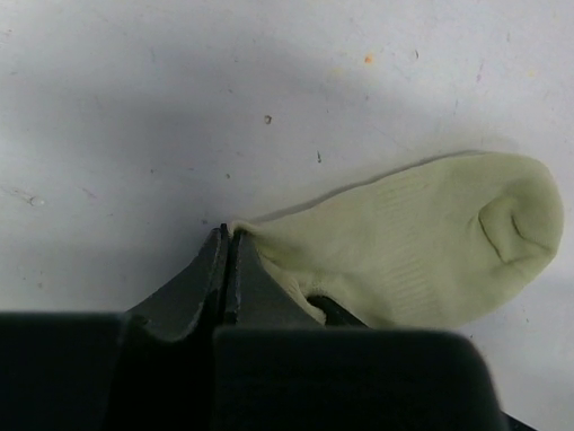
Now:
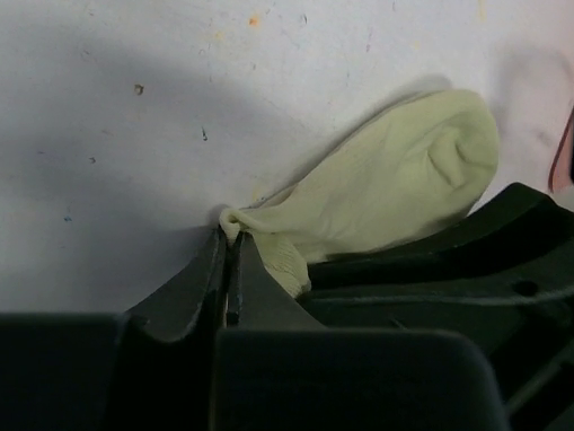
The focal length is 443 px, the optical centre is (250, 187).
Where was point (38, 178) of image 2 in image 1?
[188, 188]
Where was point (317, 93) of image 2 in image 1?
[425, 120]
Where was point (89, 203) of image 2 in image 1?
[223, 210]
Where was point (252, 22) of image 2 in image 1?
[367, 60]
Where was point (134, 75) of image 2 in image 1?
[266, 107]
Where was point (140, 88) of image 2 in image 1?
[269, 118]
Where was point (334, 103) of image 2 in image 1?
[441, 129]
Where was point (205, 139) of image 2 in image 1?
[320, 160]
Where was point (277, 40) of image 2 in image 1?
[390, 74]
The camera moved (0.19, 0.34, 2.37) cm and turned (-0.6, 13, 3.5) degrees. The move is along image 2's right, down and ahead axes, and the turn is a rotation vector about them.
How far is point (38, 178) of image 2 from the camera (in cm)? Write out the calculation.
Same point in image 1: (188, 188)
Lens distortion: small
Without the rotation = (188, 188) rotated by (0.6, -13, -3.5) degrees = (80, 190)
Disparity in x = 80 − 38 = 42 px
Pixels from centre = 80 − 250 = -170 px
Depth = (focal length × move right − pixels from centre × move ahead) / disparity = (443 × 0.19 − (-170) × 2.37) / 42 = (84.17 − (-402.9)) / 42 = 487.07 / 42 = 11.6 cm
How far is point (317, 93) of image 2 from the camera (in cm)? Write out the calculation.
Same point in image 1: (425, 120)
Lens distortion: small
Without the rotation = (425, 120) rotated by (0.6, -13, -3.5) degrees = (313, 112)
Disparity in y = 112 − 93 = 19 px
Pixels from centre = 112 − 187 = -75 px
Depth = (focal length × move down − pixels from centre × move ahead) / disparity = (443 × 0.34 − (-75) × 2.37) / 19 = (150.62 − (-177.75)) / 19 = 328.37 / 19 = 17.3 cm
